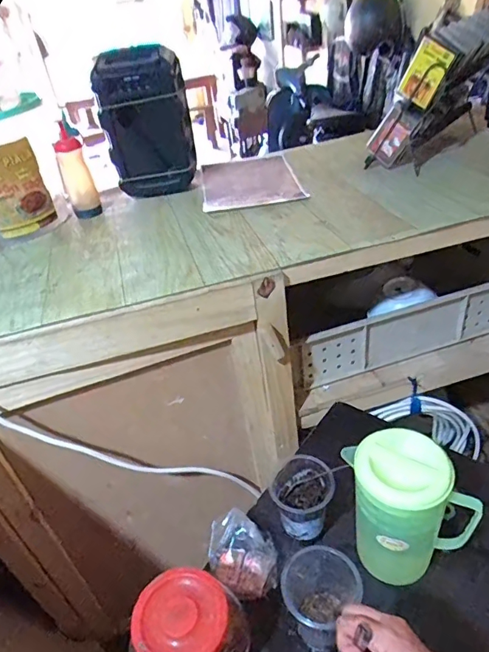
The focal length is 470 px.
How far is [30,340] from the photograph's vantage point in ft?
2.308

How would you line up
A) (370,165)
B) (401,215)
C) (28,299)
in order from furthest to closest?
1. (370,165)
2. (401,215)
3. (28,299)

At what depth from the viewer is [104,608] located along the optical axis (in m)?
1.084

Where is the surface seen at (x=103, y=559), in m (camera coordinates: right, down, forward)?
(-0.307, 0.508, 1.025)

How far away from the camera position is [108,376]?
79.9 centimetres

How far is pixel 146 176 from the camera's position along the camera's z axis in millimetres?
1047

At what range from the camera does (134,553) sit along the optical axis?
3.430 ft

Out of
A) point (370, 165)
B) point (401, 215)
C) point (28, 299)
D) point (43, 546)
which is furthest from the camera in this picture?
point (370, 165)

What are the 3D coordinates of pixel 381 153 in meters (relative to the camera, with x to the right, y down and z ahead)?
(0.300, -0.377, 1.028)

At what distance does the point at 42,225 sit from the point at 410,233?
28.21 inches

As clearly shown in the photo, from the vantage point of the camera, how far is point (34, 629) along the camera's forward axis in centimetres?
99.6

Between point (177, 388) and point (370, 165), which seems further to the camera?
point (370, 165)

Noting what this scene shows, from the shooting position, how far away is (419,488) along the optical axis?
20.83 inches

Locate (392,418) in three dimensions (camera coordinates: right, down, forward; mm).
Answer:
(317, 199, 1008)

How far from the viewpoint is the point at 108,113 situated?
3.159 feet

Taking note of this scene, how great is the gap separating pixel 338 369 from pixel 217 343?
29.3cm

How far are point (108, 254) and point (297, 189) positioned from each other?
1.444 ft

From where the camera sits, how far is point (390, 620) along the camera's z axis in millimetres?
425

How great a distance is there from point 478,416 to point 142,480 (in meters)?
1.043

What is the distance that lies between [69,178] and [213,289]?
1.619 ft

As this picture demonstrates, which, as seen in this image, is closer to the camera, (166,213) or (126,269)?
(126,269)

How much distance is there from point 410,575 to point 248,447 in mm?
409
